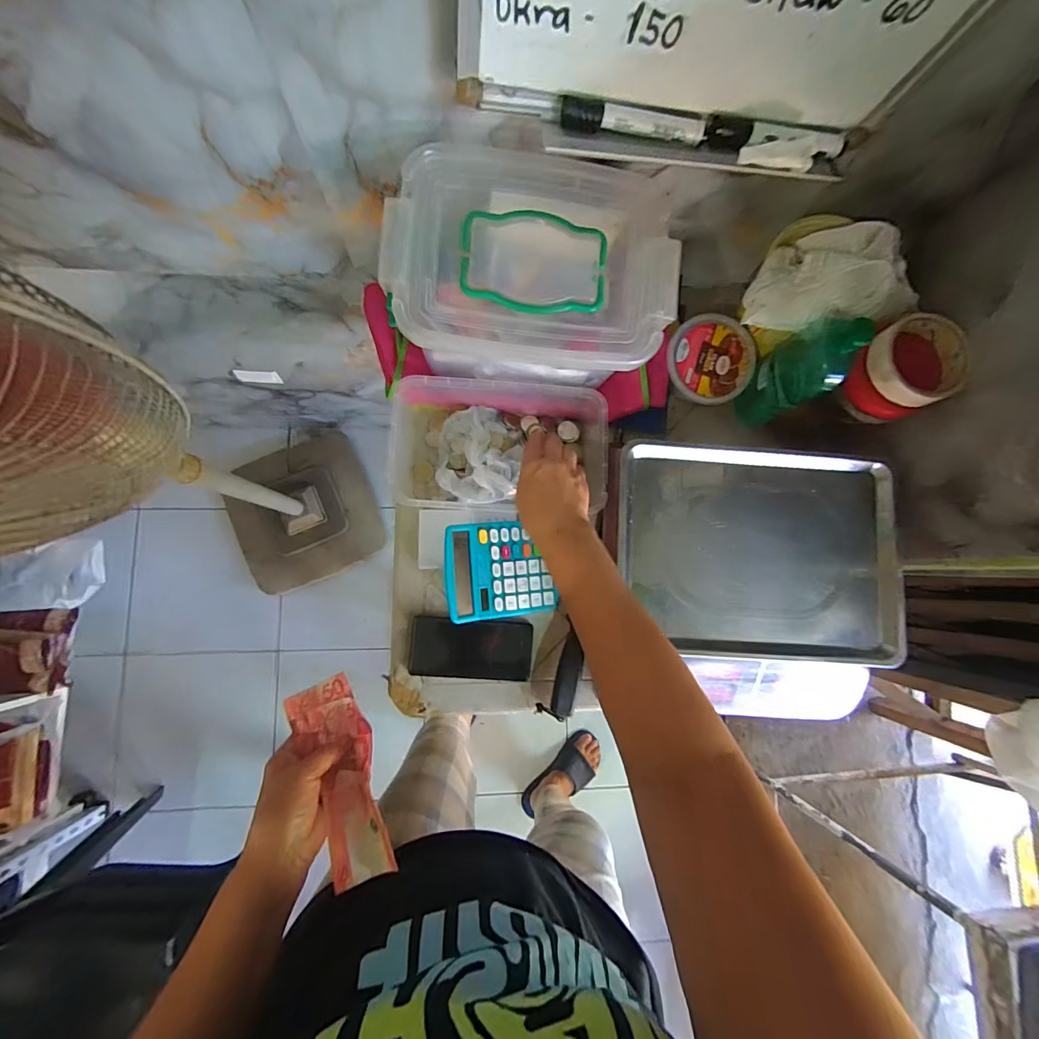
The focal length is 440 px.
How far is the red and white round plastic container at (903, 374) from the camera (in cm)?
47.3
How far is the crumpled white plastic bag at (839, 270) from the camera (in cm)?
49.2
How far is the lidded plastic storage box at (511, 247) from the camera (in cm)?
50.2
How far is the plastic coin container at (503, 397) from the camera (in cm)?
55.8
